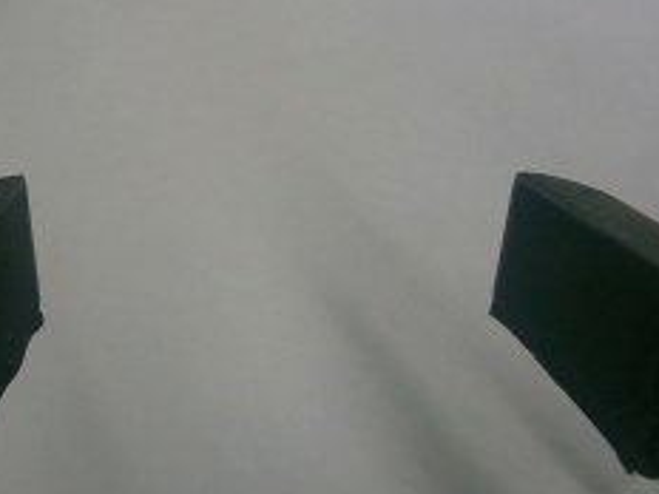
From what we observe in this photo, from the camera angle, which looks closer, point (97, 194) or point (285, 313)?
point (285, 313)

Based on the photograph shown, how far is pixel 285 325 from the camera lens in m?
0.176

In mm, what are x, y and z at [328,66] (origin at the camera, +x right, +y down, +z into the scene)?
(-1, -63, 217)

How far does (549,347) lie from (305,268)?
0.094 meters

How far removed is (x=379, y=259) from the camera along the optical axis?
0.181 meters

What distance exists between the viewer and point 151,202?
0.663 ft

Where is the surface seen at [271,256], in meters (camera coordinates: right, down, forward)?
(-0.018, 0.003, 0.187)

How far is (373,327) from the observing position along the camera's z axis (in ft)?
0.566

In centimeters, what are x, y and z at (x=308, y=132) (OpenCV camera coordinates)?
(-0.8, -3.8, 20.6)

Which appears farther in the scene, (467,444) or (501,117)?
(501,117)

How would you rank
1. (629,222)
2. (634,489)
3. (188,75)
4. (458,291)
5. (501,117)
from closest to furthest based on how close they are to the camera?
(629,222) → (634,489) → (458,291) → (501,117) → (188,75)

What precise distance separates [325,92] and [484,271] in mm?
82

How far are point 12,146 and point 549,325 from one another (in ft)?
0.677

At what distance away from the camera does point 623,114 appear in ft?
0.628

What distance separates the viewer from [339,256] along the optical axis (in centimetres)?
18.4

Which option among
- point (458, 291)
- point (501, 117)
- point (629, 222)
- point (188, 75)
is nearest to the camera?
point (629, 222)

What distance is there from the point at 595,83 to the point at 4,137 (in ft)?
0.686

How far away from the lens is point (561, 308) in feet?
0.317

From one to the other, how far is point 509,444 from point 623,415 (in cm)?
7.5

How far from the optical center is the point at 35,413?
17.5cm

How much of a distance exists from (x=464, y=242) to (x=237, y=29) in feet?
0.399

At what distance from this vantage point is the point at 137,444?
16.6 cm

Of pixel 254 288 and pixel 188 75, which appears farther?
pixel 188 75
